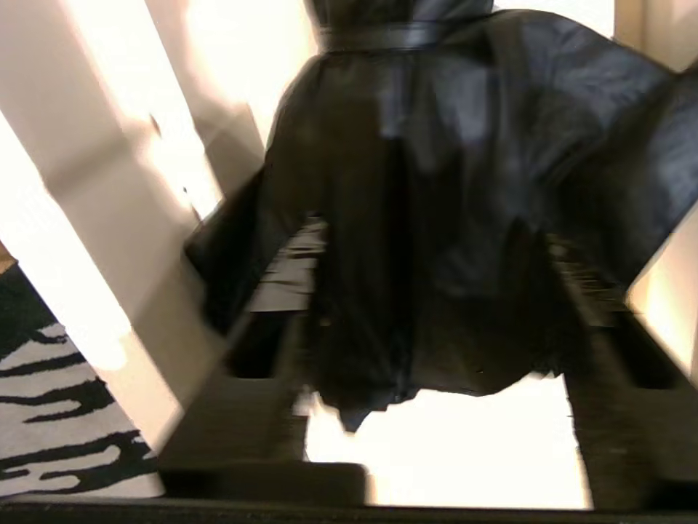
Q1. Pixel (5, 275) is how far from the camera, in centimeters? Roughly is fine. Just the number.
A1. 63

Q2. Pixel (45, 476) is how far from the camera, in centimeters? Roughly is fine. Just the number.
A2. 82

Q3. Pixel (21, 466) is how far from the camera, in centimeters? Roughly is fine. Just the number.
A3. 82

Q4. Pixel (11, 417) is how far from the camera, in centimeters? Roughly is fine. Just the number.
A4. 76

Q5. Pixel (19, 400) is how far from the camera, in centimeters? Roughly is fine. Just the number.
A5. 74

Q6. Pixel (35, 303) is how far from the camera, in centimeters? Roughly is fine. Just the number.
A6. 65

